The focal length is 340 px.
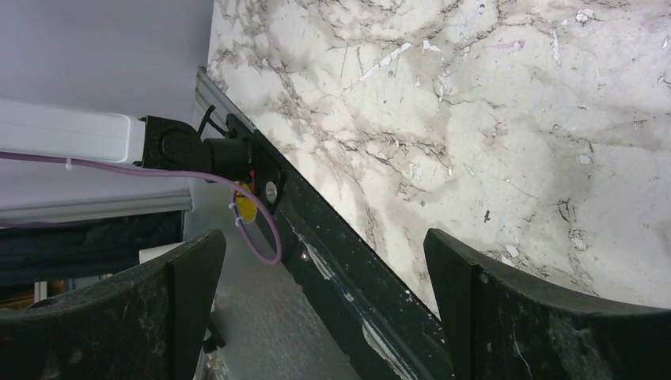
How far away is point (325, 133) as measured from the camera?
0.362m

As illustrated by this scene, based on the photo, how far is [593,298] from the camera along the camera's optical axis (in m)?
0.073

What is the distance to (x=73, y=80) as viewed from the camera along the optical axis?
1.889 feet

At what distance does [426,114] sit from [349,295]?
7.70 inches

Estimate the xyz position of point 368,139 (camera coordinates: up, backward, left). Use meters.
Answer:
(0.048, -0.311, -0.027)

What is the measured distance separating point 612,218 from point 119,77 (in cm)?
72.5

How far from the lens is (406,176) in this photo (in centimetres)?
28.0

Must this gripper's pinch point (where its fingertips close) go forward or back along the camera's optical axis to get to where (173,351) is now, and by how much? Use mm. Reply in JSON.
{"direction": "back", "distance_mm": 48}

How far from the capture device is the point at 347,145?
335 millimetres

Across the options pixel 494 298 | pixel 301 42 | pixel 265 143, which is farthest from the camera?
pixel 265 143

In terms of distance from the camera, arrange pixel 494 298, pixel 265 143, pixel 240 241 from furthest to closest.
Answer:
pixel 240 241
pixel 265 143
pixel 494 298

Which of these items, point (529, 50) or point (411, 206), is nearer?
point (529, 50)

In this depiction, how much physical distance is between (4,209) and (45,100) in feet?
0.707

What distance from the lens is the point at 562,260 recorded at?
0.192 metres

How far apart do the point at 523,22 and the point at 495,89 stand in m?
0.039

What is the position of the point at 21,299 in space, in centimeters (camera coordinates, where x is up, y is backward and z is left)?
(-62.7, -198.6, 185.0)

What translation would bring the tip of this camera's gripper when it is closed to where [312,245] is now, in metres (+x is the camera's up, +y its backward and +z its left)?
(-0.044, -0.251, 0.023)

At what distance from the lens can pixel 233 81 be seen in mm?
548

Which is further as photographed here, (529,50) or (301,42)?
(301,42)

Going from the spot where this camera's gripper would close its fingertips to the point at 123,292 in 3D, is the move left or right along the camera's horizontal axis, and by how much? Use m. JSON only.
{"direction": "left", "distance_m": 0.044}

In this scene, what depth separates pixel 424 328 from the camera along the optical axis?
27.7 cm

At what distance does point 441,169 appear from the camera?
0.252 metres

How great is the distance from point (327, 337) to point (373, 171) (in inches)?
8.03

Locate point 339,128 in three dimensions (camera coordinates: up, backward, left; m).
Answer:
(0.063, -0.342, -0.002)

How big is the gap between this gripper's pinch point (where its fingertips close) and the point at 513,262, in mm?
138

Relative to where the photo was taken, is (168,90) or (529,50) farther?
(168,90)

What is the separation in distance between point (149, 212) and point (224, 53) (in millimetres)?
402
